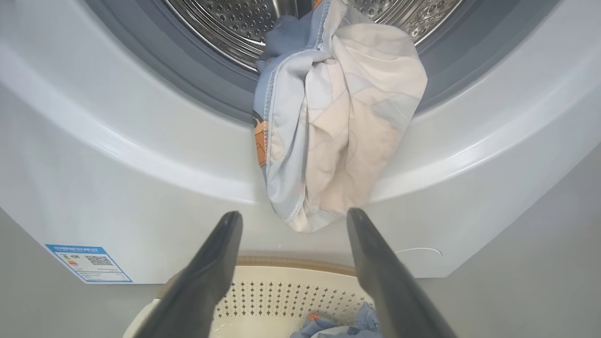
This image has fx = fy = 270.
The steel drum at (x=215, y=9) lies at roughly 40.9cm from the camera.
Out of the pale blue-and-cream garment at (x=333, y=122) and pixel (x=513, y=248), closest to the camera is the pale blue-and-cream garment at (x=333, y=122).
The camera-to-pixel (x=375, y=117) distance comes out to 19.6cm.
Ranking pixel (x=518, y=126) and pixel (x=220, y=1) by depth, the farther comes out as pixel (x=220, y=1).
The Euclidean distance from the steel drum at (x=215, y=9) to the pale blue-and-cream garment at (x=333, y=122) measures 34.4cm.
